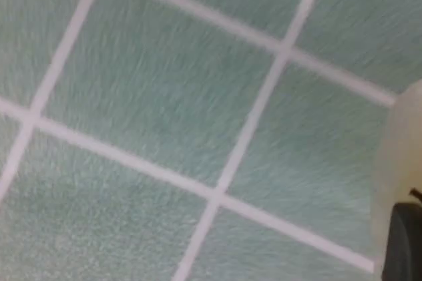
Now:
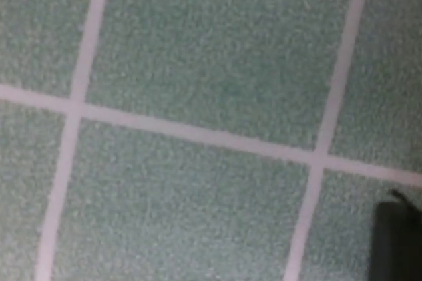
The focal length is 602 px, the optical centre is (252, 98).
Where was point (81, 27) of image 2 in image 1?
[295, 10]
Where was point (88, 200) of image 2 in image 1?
[271, 139]
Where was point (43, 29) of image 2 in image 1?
[267, 6]
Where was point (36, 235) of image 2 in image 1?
[227, 158]
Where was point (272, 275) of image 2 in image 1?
hidden
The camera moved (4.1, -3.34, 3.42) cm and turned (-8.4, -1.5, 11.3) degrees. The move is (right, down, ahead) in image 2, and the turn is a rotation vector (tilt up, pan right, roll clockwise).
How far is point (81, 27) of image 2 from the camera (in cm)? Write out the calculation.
Match in image 1: (295, 10)
Lens distortion: small
Without the rotation = (295, 10) rotated by (8.4, 1.5, -11.3) degrees = (285, -91)
Disparity in x = 285 − 81 = 204 px
Pixels from centre = 285 − 252 = 33 px
Depth = (focal length × move right − pixels from centre × move ahead) ÷ disparity = (602 × 4.1 − 33 × 3.42) ÷ 204 = (2468.2 − 112.86) ÷ 204 = 2355.34 ÷ 204 = 11.5 cm
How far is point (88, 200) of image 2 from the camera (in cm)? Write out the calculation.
Match in image 1: (271, 139)
Lens distortion: small
Without the rotation = (271, 139) rotated by (8.4, 1.5, -11.3) degrees = (286, 45)
Disparity in x = 286 − 88 = 198 px
Pixels from centre = 286 − 252 = 34 px
Depth = (focal length × move right − pixels from centre × move ahead) ÷ disparity = (602 × 4.1 − 34 × 3.42) ÷ 198 = (2468.2 − 116.28) ÷ 198 = 2351.92 ÷ 198 = 11.9 cm
